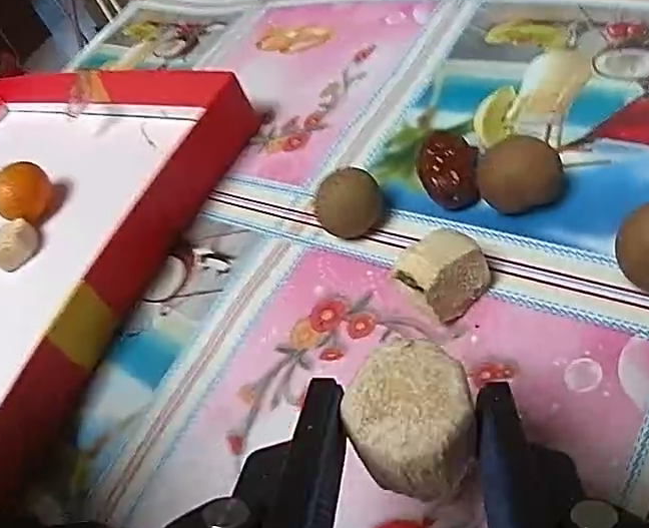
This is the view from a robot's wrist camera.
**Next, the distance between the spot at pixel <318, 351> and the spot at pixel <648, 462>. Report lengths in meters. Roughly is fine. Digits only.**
0.10

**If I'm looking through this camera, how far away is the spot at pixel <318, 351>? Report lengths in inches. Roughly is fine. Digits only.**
7

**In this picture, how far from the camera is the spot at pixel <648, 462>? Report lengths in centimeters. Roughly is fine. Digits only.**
12

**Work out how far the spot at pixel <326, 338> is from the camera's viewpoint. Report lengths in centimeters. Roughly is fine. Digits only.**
18

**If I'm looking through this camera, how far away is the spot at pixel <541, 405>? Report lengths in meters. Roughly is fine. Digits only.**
0.14

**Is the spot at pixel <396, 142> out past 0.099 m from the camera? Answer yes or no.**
yes

